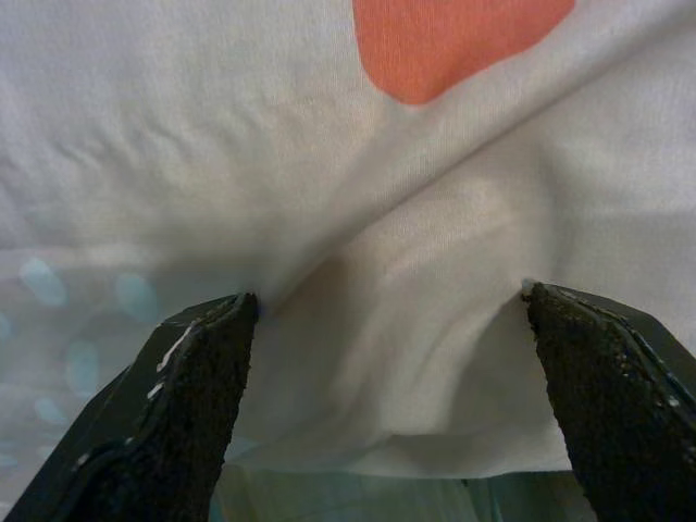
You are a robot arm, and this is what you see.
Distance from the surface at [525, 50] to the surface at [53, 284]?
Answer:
About 12.3 centimetres, straight-line.
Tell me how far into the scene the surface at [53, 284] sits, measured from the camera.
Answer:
Depth: 11.2 centimetres.
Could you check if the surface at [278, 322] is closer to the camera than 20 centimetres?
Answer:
Yes
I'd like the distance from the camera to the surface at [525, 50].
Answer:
The depth is 7.9 centimetres.
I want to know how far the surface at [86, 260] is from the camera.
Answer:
Its depth is about 10.8 centimetres.
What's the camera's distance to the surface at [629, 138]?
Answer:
I'd estimate 8.9 centimetres.
